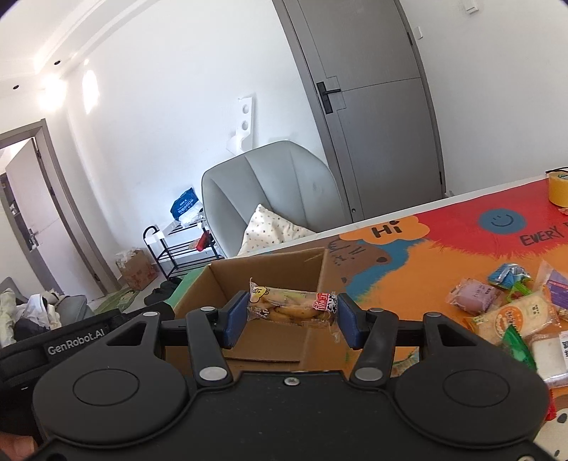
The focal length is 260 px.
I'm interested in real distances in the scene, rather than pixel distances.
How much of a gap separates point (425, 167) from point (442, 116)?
0.428m

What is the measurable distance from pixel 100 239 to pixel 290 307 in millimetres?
2849

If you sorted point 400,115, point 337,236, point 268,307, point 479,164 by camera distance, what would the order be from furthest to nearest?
point 400,115, point 479,164, point 337,236, point 268,307

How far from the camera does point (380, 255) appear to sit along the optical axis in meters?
0.397

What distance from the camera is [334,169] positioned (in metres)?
1.837

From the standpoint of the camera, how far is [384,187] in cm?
186.5

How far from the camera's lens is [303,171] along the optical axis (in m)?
0.915

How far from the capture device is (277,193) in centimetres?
92.9

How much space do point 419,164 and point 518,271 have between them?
177.2cm

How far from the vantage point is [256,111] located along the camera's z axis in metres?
1.697

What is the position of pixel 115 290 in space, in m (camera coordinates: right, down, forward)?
(-1.886, 0.607, 2.330)

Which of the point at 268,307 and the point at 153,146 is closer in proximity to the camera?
the point at 268,307

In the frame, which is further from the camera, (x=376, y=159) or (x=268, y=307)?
(x=376, y=159)

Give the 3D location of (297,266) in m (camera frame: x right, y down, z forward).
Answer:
(0.006, 0.036, 0.289)

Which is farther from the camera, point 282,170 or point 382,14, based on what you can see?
point 382,14

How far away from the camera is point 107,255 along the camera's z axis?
2.257m

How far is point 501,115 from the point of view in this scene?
2.716 ft

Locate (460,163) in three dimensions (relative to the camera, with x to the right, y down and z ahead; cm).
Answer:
(109.8, -46.0, 143.6)

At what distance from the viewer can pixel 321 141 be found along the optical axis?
175.4 cm

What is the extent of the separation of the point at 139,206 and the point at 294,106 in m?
1.601

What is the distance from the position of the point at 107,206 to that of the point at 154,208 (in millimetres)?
602

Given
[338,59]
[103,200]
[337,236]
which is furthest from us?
[103,200]

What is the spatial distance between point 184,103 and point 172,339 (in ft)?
6.691
